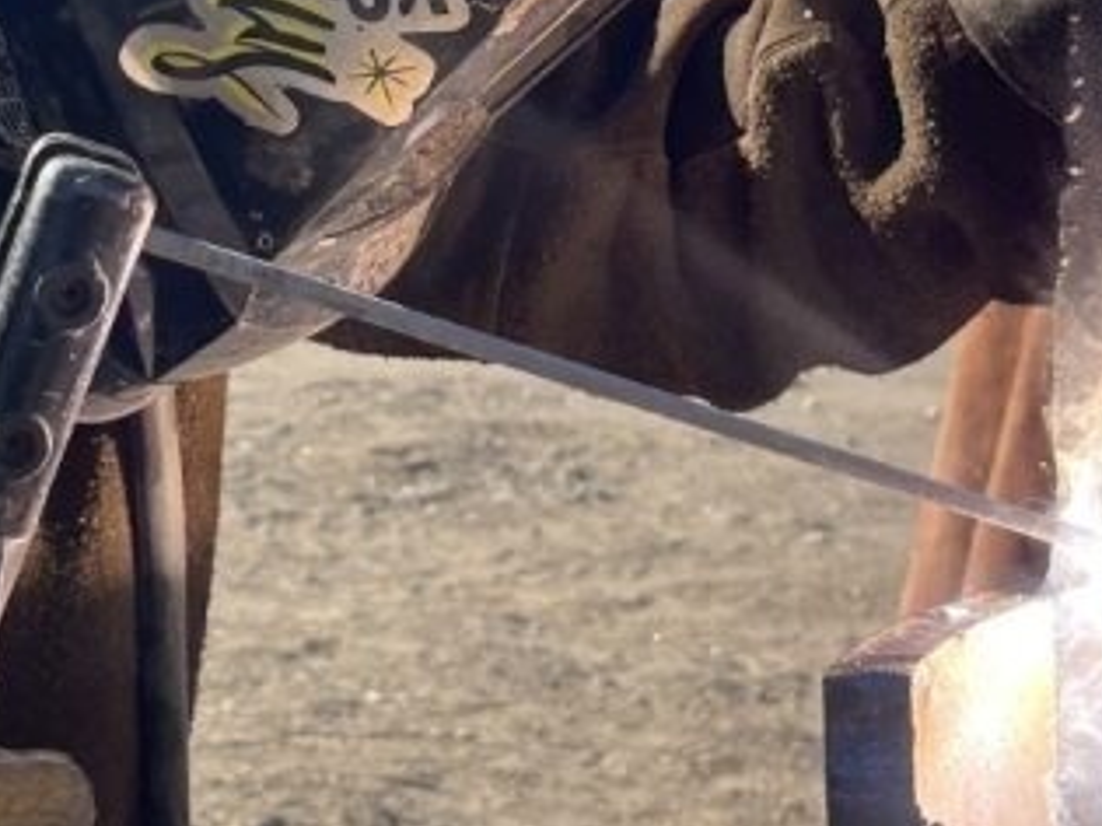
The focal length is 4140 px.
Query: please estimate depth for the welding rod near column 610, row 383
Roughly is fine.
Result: Looks like 106 cm.
